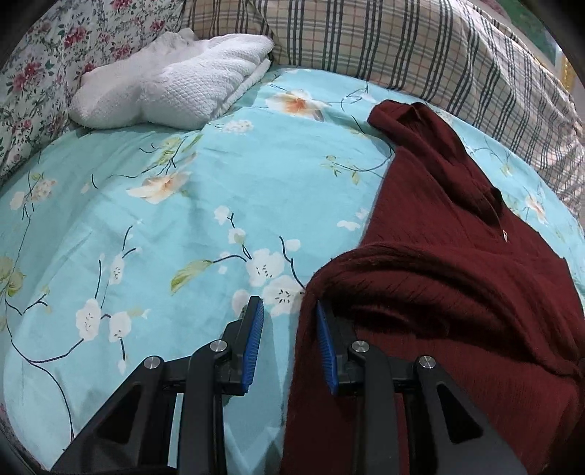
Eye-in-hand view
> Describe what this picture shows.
A black two-fingered gripper is over a rumpled maroon cloth on a light blue floral sheet, with a white textured bundle and other patterned fabrics behind.
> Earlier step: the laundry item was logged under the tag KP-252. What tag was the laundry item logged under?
KP-252
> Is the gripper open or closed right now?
It is open.
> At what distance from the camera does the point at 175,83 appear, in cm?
21.0 cm
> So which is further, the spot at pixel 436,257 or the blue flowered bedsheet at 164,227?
The blue flowered bedsheet at 164,227
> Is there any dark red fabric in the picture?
Yes, there is.
